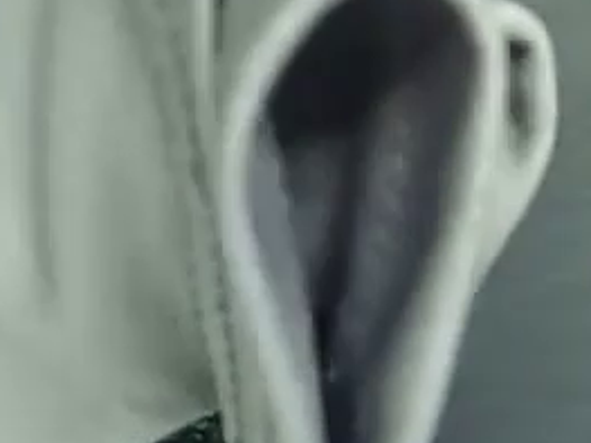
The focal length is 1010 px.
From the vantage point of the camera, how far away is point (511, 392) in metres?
0.137

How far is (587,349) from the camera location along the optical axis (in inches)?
5.33

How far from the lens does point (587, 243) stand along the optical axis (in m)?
0.133

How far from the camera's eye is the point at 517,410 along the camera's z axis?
13.7cm

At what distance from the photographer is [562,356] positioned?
0.136 m

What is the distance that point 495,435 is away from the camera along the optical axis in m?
0.138

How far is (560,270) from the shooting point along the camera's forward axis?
0.438 feet

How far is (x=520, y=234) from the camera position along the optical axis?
5.24 inches

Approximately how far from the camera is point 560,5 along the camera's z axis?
12.6cm
